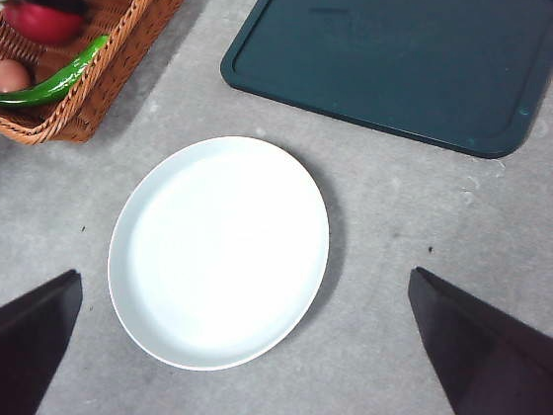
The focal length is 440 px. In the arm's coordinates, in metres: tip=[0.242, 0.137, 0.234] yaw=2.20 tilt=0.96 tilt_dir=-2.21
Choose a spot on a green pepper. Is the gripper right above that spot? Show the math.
Green pepper: pixel (43, 87)
Going straight down, the gripper lands at: (365, 373)
Error right in the image: about -0.278 m
Error up in the image: about 0.269 m
Image right, in the arm's axes = (cos(yaw), sin(yaw)) = (cos(2.20), sin(2.20)) = (-0.589, 0.808)
Image up, in the arm's axes = (-sin(yaw), cos(yaw)) = (-0.808, -0.589)
Move = error right * image right + error up * image up = -0.278 * (-0.589, 0.808) + 0.269 * (-0.808, -0.589) = (-0.054, -0.383) m
New position = tip + move = (0.242, 0.137) + (-0.054, -0.383) = (0.188, -0.246) m
Distance to move = sqrt((-0.054)^2 + (-0.383)^2) = 0.387 m
Lined up (within 0.02 m)? 0.387 >= 0.02, so no
